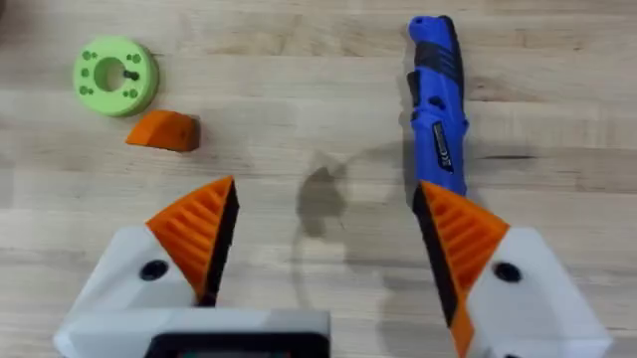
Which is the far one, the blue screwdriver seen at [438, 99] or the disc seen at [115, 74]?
the disc
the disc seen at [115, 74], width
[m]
0.092 metres
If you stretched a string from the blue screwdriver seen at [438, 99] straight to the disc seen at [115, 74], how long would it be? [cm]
35.4 centimetres
